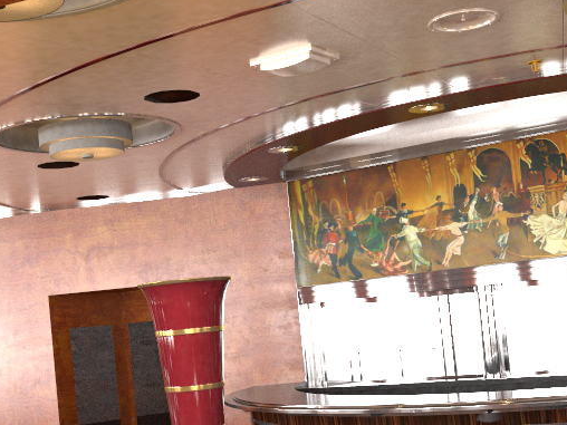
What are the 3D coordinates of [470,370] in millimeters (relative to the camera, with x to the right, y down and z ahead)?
(2147, 1818, 11207)

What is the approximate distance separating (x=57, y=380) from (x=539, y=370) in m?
6.21

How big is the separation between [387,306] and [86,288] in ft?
13.1

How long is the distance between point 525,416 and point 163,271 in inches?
250

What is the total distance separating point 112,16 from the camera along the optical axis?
5.65m

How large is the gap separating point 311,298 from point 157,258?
85.5 inches

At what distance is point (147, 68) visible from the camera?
22.3ft

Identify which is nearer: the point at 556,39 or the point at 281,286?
the point at 556,39

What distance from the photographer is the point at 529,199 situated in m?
10.7

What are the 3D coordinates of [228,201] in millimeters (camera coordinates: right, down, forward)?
(-697, -136, 12605)

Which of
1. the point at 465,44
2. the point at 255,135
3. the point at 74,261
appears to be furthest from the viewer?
the point at 74,261

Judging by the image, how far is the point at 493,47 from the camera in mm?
7067

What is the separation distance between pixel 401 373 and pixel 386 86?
476cm

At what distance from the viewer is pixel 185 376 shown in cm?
391

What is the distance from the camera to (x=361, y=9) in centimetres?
593

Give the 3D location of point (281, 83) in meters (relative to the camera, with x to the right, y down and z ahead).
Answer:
(-0.01, -0.97, 7.55)

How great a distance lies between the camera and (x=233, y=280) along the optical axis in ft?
41.0

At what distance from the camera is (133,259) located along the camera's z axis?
42.5 ft

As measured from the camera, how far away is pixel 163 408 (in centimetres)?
2305

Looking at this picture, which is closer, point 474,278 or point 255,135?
point 255,135

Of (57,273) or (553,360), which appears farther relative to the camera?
(57,273)

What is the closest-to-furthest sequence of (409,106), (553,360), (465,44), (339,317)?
(465,44), (409,106), (553,360), (339,317)

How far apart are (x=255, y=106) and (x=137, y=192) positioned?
462 cm
